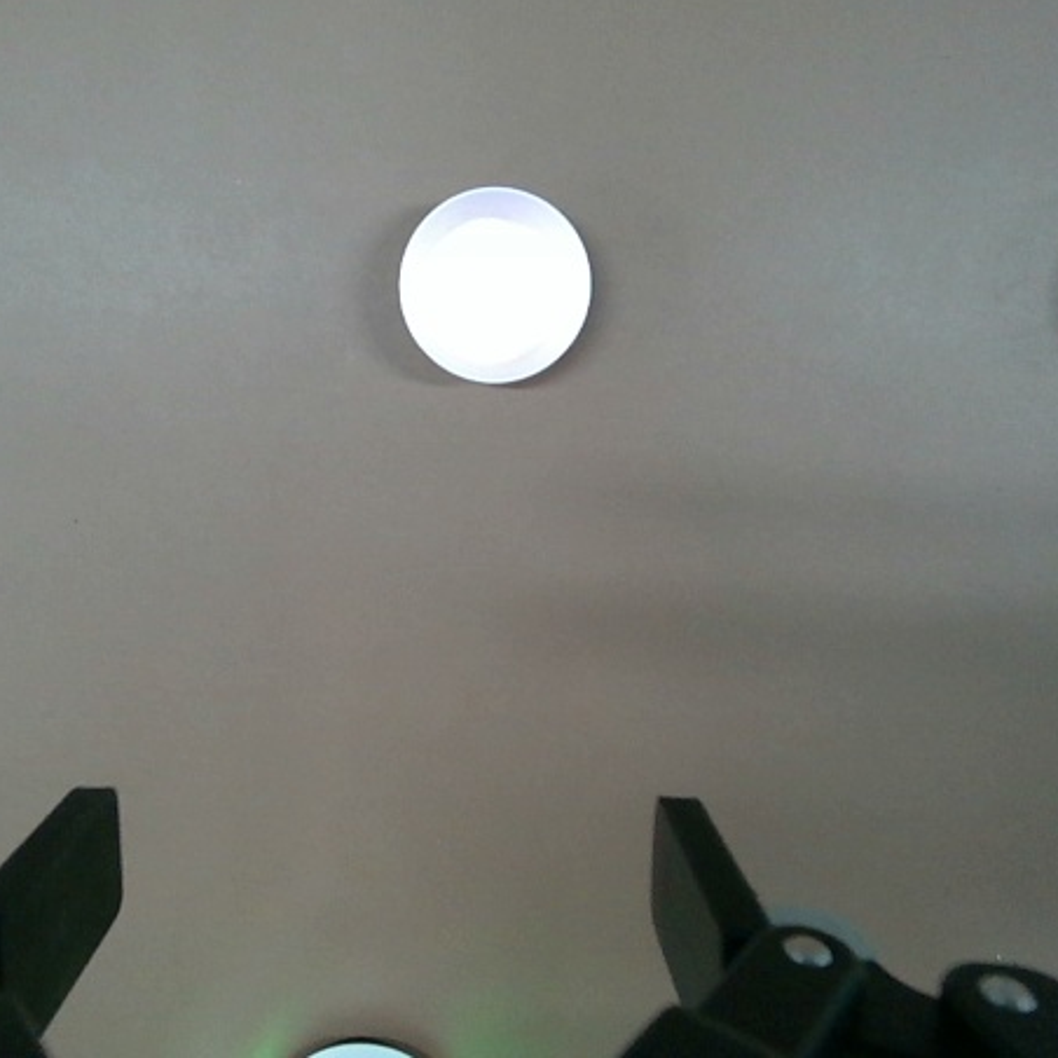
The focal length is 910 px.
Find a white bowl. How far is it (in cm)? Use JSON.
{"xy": [497, 284], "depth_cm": 60.6}
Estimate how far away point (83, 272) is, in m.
0.612
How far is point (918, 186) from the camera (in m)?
0.601
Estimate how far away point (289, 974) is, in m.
0.695
